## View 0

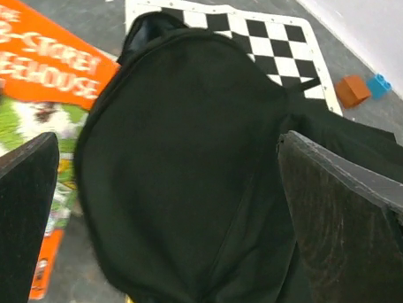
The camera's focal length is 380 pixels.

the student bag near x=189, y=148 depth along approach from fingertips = 12.3 cm
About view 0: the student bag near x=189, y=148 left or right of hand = right
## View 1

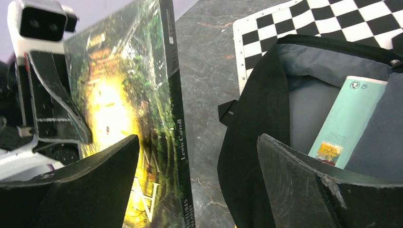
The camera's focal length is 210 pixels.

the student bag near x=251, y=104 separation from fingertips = 21.5 cm
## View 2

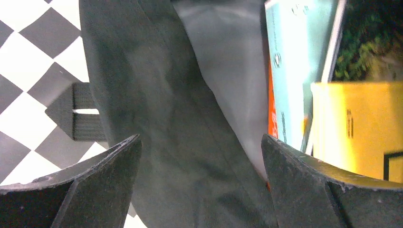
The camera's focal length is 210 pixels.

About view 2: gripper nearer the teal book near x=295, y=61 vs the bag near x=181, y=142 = the bag
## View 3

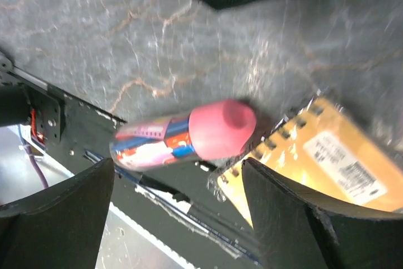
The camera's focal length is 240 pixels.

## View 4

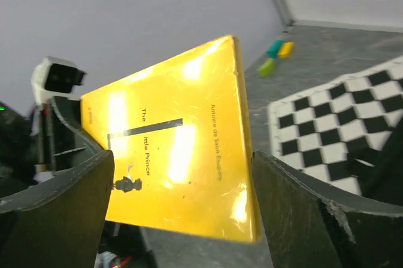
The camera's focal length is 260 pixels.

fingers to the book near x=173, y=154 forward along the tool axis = 3.6 cm
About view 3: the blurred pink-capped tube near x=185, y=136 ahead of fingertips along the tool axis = 3.3 cm
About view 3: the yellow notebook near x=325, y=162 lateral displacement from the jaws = right: 9.7 cm
